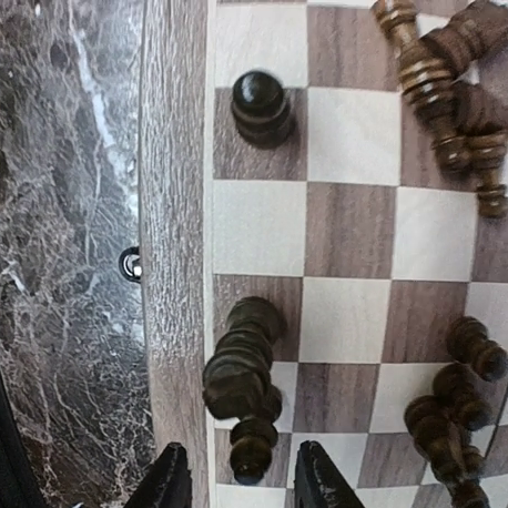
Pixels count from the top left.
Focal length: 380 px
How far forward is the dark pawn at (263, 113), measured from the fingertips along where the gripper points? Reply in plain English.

The forward distance from the fingertips along the gripper's pointing direction to the dark pawn at (263, 113) is 2.3 cm.

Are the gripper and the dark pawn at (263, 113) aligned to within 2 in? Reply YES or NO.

NO

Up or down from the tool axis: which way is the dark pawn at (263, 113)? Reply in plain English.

To aim directly at the dark pawn at (263, 113), the end effector must shift, in its own frame, up.

